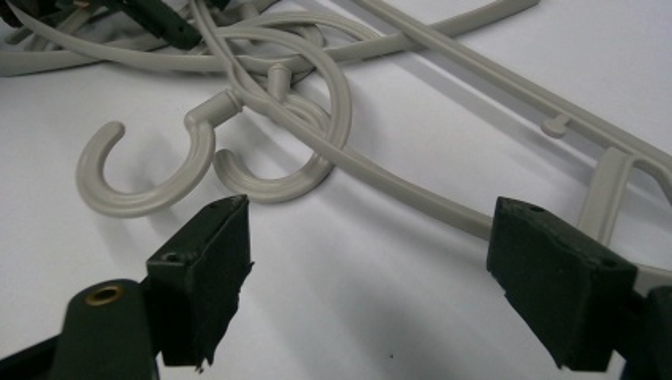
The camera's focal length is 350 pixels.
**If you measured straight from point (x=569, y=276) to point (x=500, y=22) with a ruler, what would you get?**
19.5 centimeters.

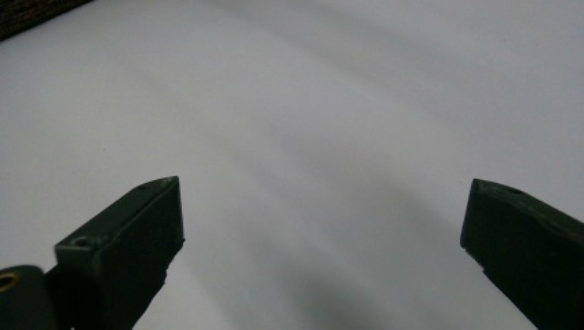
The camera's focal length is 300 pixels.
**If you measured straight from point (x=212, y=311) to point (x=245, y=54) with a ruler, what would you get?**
19.4 centimeters.

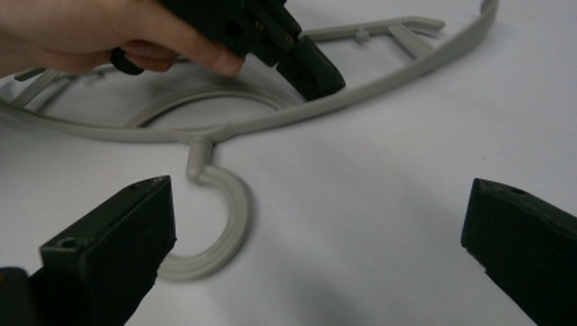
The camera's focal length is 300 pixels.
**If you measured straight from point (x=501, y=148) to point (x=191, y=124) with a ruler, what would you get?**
19.2 centimeters.

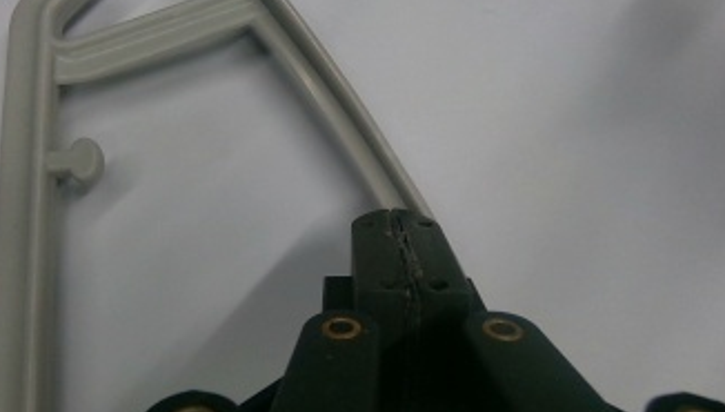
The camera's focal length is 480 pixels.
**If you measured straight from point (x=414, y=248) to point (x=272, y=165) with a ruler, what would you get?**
5.2 centimeters.

